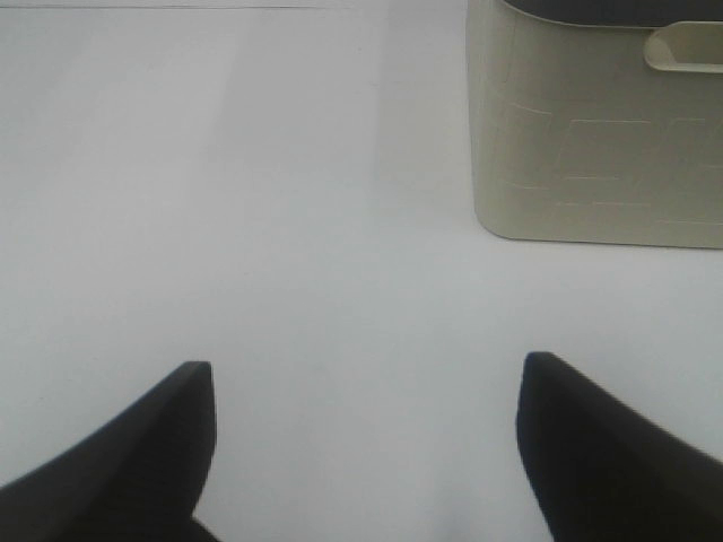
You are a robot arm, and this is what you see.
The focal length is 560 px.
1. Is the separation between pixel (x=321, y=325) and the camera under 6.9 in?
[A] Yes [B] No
[B] No
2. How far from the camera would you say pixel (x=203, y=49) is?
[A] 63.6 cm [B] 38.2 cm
[A] 63.6 cm
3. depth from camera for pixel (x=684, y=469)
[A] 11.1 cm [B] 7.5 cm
[B] 7.5 cm
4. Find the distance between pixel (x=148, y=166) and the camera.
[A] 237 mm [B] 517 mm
[B] 517 mm
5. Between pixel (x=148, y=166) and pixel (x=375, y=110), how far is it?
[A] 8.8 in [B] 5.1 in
[A] 8.8 in
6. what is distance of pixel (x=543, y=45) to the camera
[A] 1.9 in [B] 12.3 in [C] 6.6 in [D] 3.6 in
[B] 12.3 in
